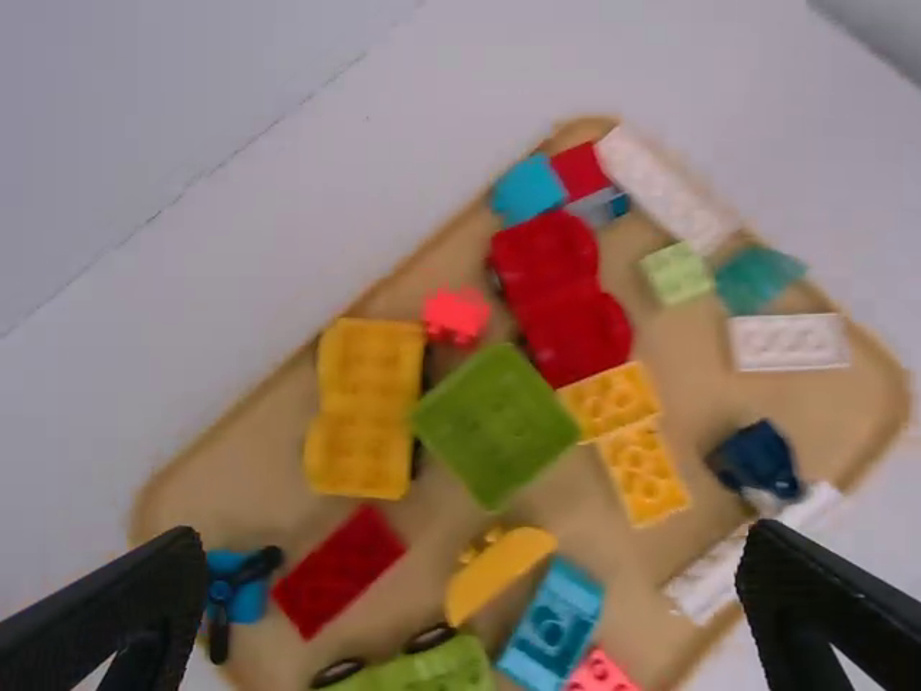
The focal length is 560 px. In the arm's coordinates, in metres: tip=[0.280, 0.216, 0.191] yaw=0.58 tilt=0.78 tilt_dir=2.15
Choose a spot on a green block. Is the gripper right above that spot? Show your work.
Green block: at (494, 421)
Where the gripper would land: (475, 544)
Offset right in the picture ≈ 0.009 m
Offset up in the picture ≈ 0.060 m
Picture right, in the arm's axes = (cos(yaw), sin(yaw)) = (cos(0.58), sin(0.58)) = (0.836, 0.548)
Picture up, in the arm's axes = (-sin(yaw), cos(yaw)) = (-0.548, 0.836)
Move = offset right * picture right + offset up * picture up = 0.009 * (0.836, 0.548) + 0.060 * (-0.548, 0.836) = (-0.025, 0.055) m
Target = tip + move = (0.280, 0.216) + (-0.025, 0.055) = (0.255, 0.271) m
Distance to move = sqrt((-0.025)^2 + 0.055^2) = 0.060 m
Lined up (within 0.02 m)? 0.060 >= 0.02, so no
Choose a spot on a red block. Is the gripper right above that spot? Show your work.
Red block: at (350, 560)
Where the gripper would land: (475, 544)
Offset right in the picture ≈ -0.064 m
Offset up in the picture ≈ -0.007 m
Picture right, in the arm's axes = (cos(yaw), sin(yaw)) = (cos(0.58), sin(0.58)) = (0.836, 0.548)
Picture up, in the arm's axes = (-sin(yaw), cos(yaw)) = (-0.548, 0.836)
Move = offset right * picture right + offset up * picture up = -0.064 * (0.836, 0.548) + (-0.007) * (-0.548, 0.836) = (-0.050, -0.041) m
Target = tip + move = (0.280, 0.216) + (-0.050, -0.041) = (0.230, 0.175) m
Distance to move = sqrt((-0.050)^2 + (-0.041)^2) = 0.065 m
Lined up (within 0.02 m)? 0.065 >= 0.02, so no
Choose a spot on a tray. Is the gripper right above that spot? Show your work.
Tray: at (235, 485)
Where the gripper would land: (475, 544)
Offset right in the picture ≈ -0.137 m
Offset up in the picture ≈ 0.032 m
Picture right, in the arm's axes = (cos(yaw), sin(yaw)) = (cos(0.58), sin(0.58)) = (0.836, 0.548)
Picture up, in the arm's axes = (-sin(yaw), cos(yaw)) = (-0.548, 0.836)
Move = offset right * picture right + offset up * picture up = -0.137 * (0.836, 0.548) + 0.032 * (-0.548, 0.836) = (-0.132, -0.048) m
Target = tip + move = (0.280, 0.216) + (-0.132, -0.048) = (0.148, 0.168) m
Distance to move = sqrt((-0.132)^2 + (-0.048)^2) = 0.140 m
Lined up (within 0.02 m)? 0.140 >= 0.02, so no
